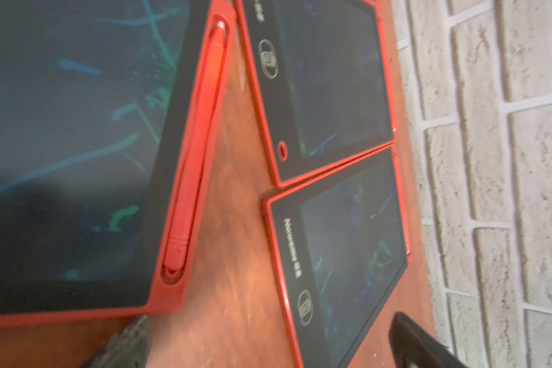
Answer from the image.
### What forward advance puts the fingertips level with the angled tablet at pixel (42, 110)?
~0.015 m

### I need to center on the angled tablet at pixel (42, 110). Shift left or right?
left

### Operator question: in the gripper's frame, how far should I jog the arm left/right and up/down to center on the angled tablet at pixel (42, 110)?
0.072 m to the left, then 0.073 m up

